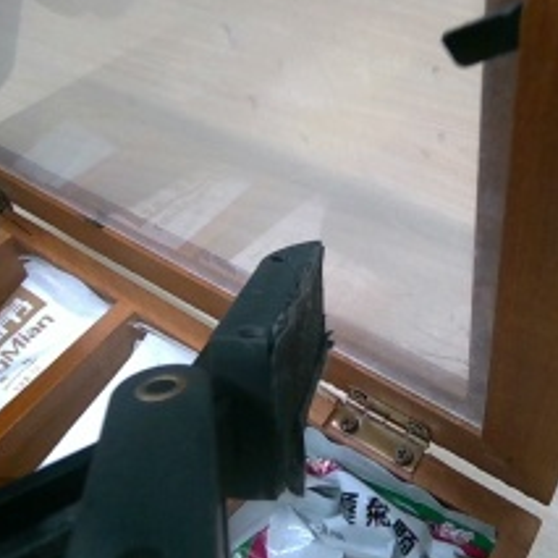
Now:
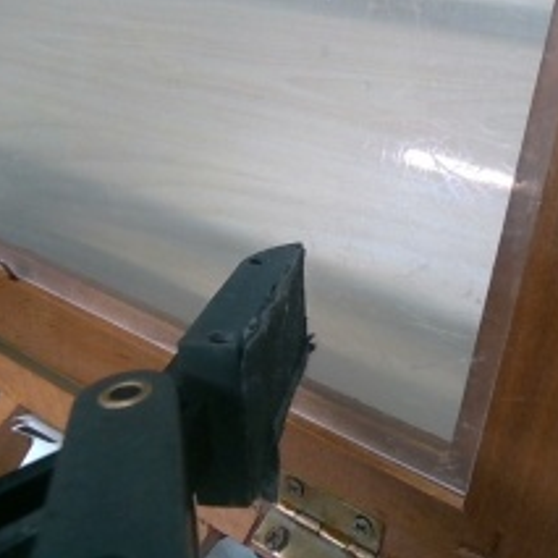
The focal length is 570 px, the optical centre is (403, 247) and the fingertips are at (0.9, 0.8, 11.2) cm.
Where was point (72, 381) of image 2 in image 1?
[171, 302]
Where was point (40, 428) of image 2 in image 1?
[154, 330]
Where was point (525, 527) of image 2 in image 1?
[530, 455]
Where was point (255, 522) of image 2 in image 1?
[332, 412]
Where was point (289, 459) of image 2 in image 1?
[348, 380]
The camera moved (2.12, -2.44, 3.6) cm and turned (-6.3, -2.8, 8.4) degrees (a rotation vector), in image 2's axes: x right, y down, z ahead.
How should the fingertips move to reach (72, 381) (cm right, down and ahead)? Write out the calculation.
Same point in image 1: (171, 302)
Lens distortion: small
With the camera's turn undone = (171, 302) rotated by (6.3, 2.8, -8.4) degrees = (210, 269)
Parallax in x = 210 - 72 = 138 px
Pixels from centre = 210 - 403 = -193 px
Depth = (focal length · move right - pixels from centre · move ahead) / parallax = (570 · 2.12 - (-193) · 3.6) / 138 = (1208.4 - (-694.8)) / 138 = 1903.2 / 138 = 13.8 cm
Right of the camera = (x - centre x) · depth / focal length = (72 - 403) · 13.8 / 570 = -8.0 cm
Down from the camera = (y - centre y) · depth / focal length = (381 - 247) · 13.8 / 570 = 3.2 cm
Offset = (right, down, depth) - fingertips = (-8.0, 3.2, 13.8) - (0.9, 0.8, 11.2) = (-8.9, 2.4, 2.6) cm
If I closed now, would that point be between the fingertips? no
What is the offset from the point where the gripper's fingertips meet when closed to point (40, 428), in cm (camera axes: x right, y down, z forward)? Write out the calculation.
Same point in image 1: (154, 330)
Lens distortion: small
With the camera's turn undone = (154, 330) rotated by (6.3, 2.8, -8.4) degrees = (199, 298)
Parallax in x = 199 - 40 = 159 px
Pixels from centre = 199 - 403 = -204 px
Depth = (focal length · move right - pixels from centre · move ahead) / parallax = (570 · 2.12 - (-204) · 3.6) / 159 = (1208.4 - (-734.4)) / 159 = 1942.8 / 159 = 12.2 cm
Right of the camera = (x - centre x) · depth / focal length = (40 - 403) · 12.2 / 570 = -7.8 cm
Down from the camera = (y - centre y) · depth / focal length = (428 - 247) · 12.2 / 570 = 3.9 cm
Offset = (right, down, depth) - fingertips = (-7.8, 3.9, 12.2) - (0.9, 0.8, 11.2) = (-8.7, 3.1, 1.0) cm
If I closed now, would that point be between the fingertips? no
